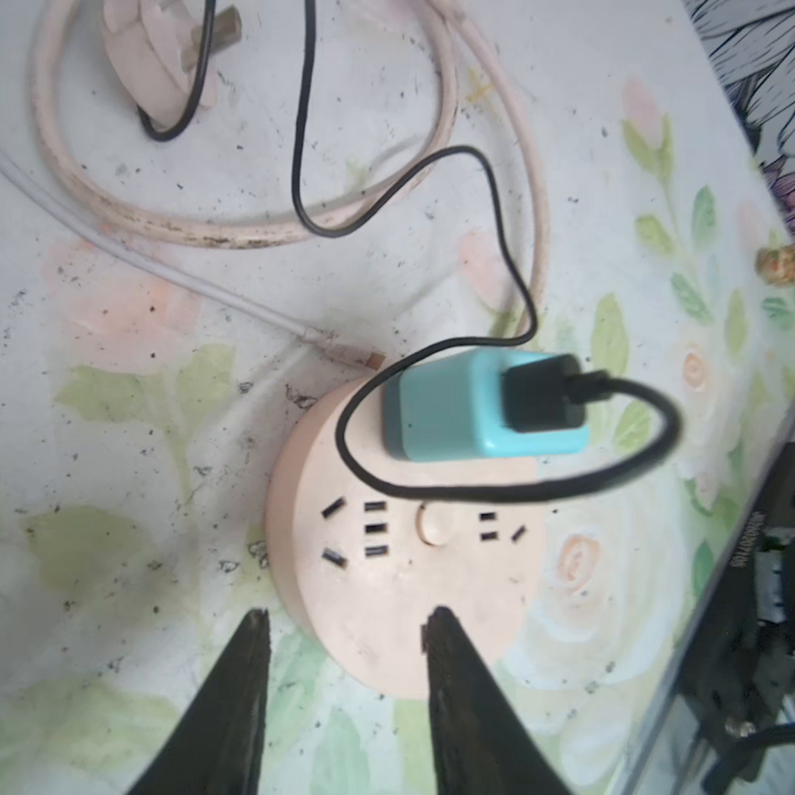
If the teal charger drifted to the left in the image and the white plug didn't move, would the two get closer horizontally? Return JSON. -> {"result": "yes"}
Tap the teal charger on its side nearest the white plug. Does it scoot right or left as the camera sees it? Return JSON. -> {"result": "right"}
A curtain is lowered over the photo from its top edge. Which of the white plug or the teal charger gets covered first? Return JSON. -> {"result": "the white plug"}
